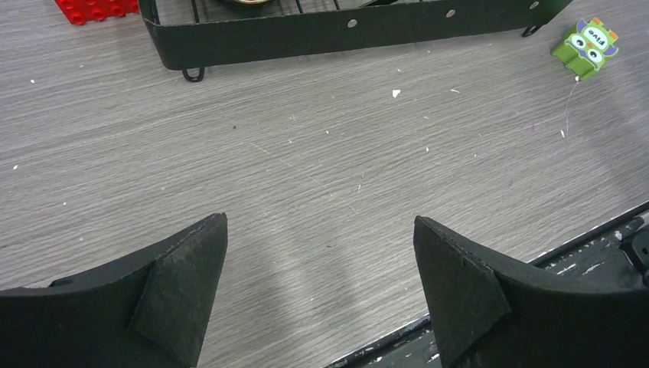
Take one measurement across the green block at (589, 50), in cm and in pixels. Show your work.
Actual span ≈ 5.0 cm
Edge pixels: (571, 31), (603, 64)
Span in pixels = √((603 - 571)² + (64 - 31)²) = 46 px
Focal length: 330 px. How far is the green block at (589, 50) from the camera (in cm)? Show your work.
Depth = focal length × actual span / span in pixels = 330 × 5.0 / 46 = 35.9 cm
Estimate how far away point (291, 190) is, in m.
0.272
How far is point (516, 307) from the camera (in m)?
0.070
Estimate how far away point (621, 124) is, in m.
0.361
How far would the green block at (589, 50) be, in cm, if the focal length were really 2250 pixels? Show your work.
Depth = focal length × actual span / span in pixels = 2250 × 5.0 / 46 = 244.6 cm
